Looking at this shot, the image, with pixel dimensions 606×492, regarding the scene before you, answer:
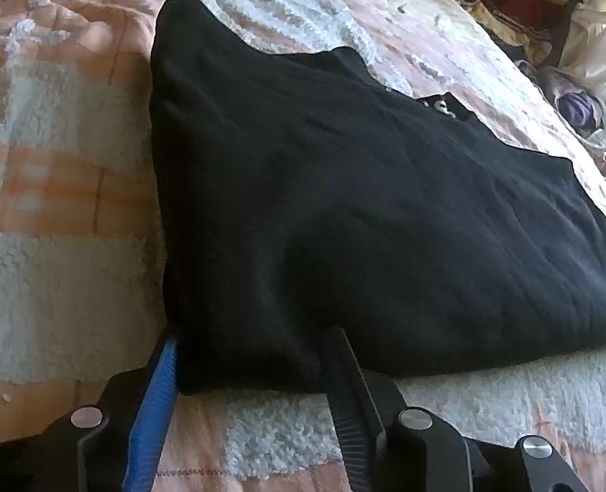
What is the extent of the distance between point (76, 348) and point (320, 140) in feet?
0.461

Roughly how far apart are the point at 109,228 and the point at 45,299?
42 millimetres

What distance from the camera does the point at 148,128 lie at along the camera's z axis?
0.197m

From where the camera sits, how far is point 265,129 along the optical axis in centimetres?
18.1

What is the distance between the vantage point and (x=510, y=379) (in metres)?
0.200

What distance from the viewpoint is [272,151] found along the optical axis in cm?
17.3

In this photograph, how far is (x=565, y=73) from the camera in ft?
4.746

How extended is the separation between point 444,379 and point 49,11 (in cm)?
32.9

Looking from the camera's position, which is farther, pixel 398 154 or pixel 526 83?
pixel 526 83

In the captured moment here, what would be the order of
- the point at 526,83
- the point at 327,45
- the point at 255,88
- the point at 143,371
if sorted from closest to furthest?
the point at 143,371 → the point at 255,88 → the point at 327,45 → the point at 526,83

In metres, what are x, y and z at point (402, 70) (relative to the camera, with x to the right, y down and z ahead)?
(0.110, -0.183, 0.407)

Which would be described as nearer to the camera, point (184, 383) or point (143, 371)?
point (143, 371)

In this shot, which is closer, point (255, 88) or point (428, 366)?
point (428, 366)

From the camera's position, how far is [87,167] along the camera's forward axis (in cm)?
16.8

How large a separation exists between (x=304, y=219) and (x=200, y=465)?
9.5 cm

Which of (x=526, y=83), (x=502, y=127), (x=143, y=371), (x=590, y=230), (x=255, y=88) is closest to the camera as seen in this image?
(x=143, y=371)

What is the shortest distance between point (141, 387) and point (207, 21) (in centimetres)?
20.1

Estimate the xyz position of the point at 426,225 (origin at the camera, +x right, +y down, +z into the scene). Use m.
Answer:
(0.058, -0.010, 0.192)

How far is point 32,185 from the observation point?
0.150 meters

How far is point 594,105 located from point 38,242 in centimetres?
186.3

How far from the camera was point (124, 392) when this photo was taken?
8.4 centimetres

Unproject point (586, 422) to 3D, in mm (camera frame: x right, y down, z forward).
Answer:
(193, 116, 213)

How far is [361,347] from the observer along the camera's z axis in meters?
0.143
